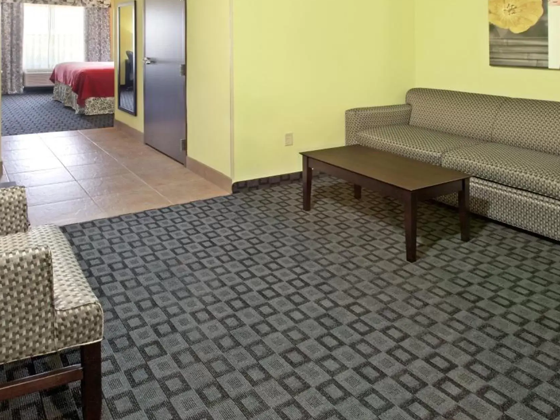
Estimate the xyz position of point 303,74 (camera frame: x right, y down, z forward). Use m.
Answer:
(0.21, -1.17, 4.65)

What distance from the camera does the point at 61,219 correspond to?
12.3 ft

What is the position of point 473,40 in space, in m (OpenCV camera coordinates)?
(1.71, -1.50, 4.76)

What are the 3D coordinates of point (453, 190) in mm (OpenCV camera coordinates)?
(1046, -118, 3265)

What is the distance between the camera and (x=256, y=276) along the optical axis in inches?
113

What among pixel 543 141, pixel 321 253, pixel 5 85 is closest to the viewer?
pixel 321 253

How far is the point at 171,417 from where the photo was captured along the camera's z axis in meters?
1.79

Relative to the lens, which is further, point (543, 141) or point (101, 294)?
point (543, 141)

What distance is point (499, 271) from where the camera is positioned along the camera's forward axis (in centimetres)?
293

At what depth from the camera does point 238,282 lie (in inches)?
110

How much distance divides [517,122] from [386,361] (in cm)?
276

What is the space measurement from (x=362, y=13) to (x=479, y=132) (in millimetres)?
1519

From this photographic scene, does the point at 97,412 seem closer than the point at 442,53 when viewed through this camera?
Yes

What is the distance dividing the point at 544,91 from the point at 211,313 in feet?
11.0

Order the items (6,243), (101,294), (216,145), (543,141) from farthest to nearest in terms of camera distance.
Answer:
(216,145) → (543,141) → (101,294) → (6,243)

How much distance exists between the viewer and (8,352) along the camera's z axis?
1.56 metres

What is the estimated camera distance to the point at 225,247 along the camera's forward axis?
328cm

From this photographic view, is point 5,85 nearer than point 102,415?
No

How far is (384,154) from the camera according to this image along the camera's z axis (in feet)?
12.8

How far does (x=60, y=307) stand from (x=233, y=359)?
0.75 meters

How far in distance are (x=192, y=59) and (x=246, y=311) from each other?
315 cm

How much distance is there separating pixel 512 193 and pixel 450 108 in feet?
4.57

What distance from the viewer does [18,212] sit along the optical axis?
216cm
